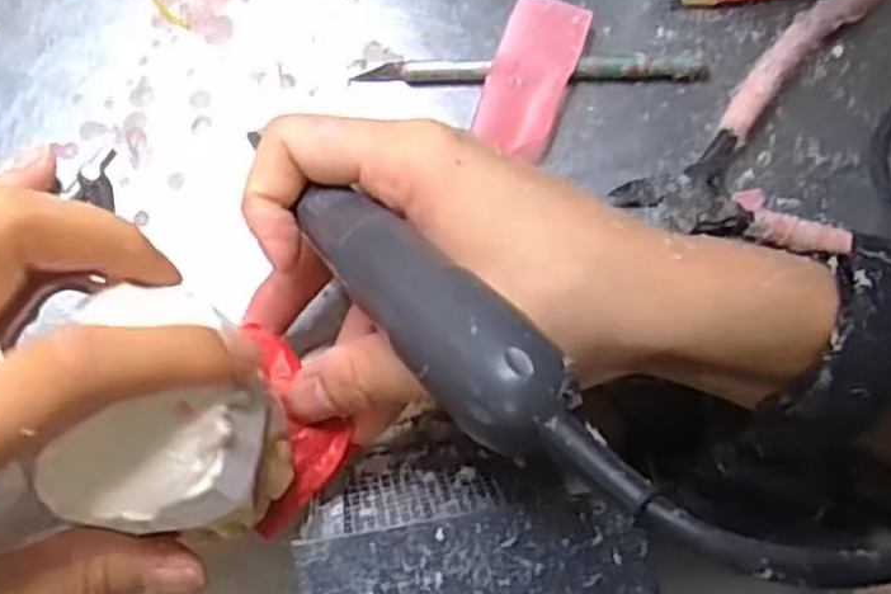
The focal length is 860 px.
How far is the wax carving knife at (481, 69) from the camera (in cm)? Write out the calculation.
Edges: (363, 71), (707, 69)
True size parallel to the image plane ≈ 13.5 cm
Size in the image = √((707 - 363)² + (71 - 69)²) = 344 px
Distance = focal length × true size / size in the image = 860 × 13.5 / 344 = 33.8 cm
